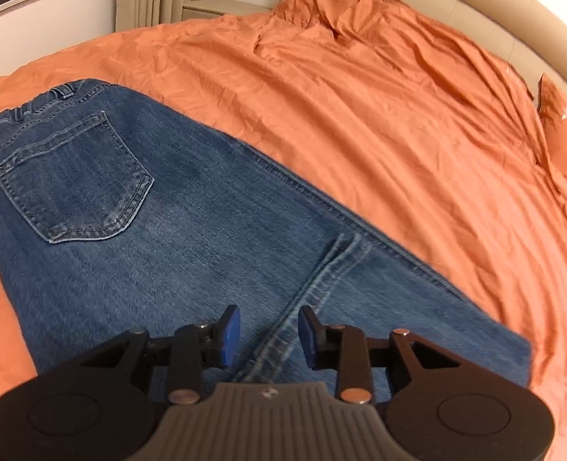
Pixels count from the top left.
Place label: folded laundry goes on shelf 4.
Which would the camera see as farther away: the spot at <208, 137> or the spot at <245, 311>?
The spot at <208, 137>.
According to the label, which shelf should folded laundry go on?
Folded laundry should go on shelf 4.
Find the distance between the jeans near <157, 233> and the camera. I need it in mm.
Approximately 200 mm.
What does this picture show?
A blue denim garment lies on a rumpled orange sheet, with a black robotic gripper along the bottom of the view.
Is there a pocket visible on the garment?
Yes, a stitched pocket is visible on the garment.
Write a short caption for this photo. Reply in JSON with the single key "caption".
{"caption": "Blue denim laid out on an orange sheet, seen above a black gripper"}
